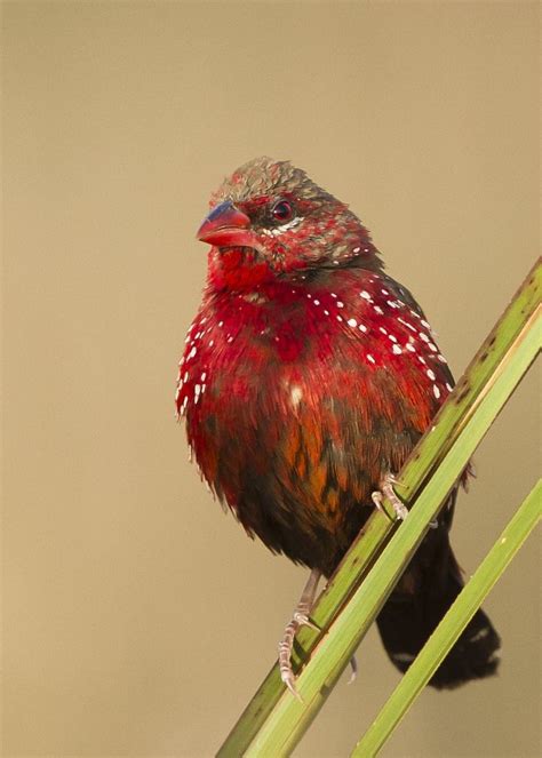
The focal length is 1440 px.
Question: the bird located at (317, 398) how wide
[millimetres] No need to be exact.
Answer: 43

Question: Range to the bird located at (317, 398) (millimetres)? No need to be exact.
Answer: 221

